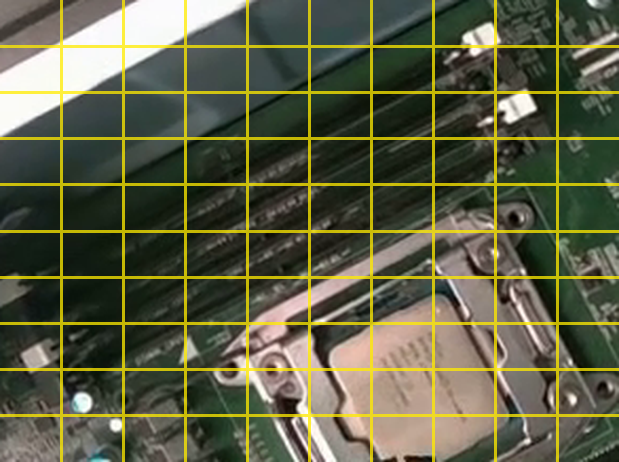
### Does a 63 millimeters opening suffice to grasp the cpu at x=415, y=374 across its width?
Yes.

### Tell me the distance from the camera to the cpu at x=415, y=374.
~235 millimeters.

